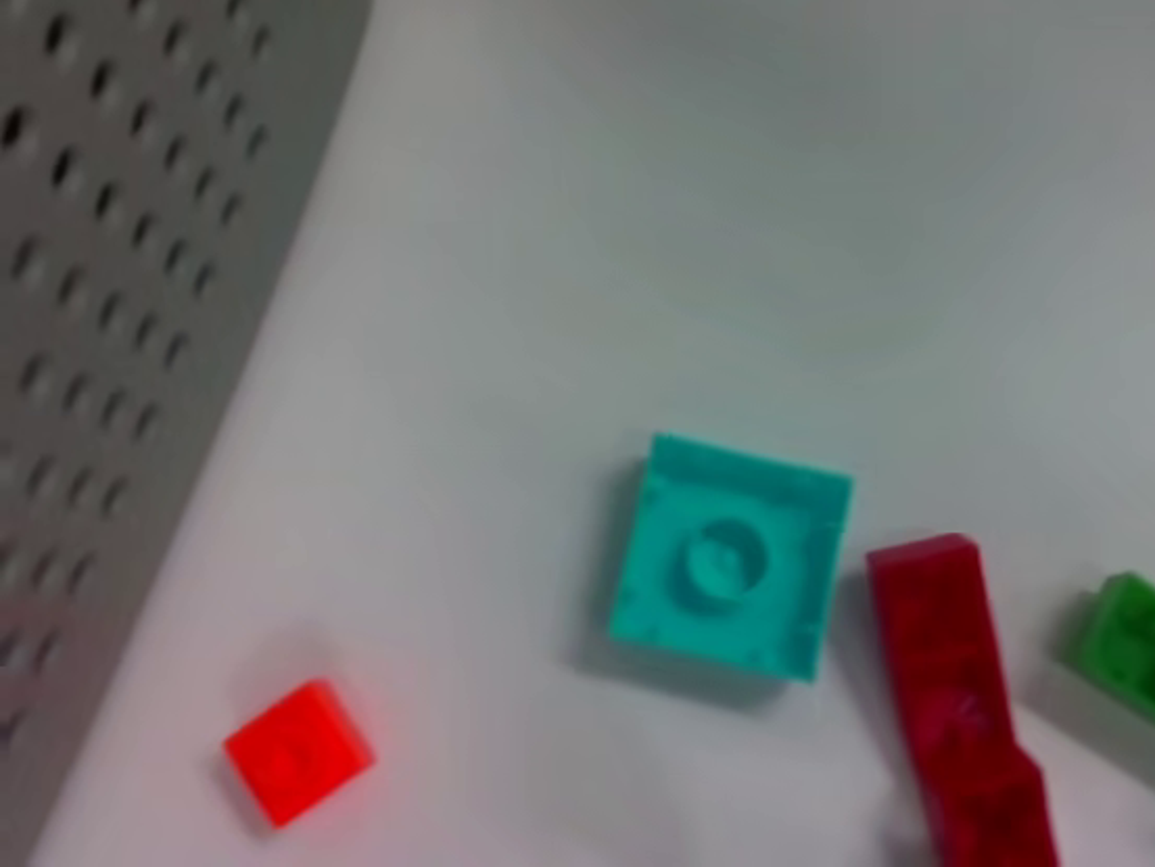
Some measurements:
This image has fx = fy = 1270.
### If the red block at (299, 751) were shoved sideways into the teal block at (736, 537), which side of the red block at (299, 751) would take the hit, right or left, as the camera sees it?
Right.

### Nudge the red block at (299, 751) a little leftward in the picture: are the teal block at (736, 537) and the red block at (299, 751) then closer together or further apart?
Further apart.

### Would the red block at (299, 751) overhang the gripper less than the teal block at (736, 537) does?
Yes.

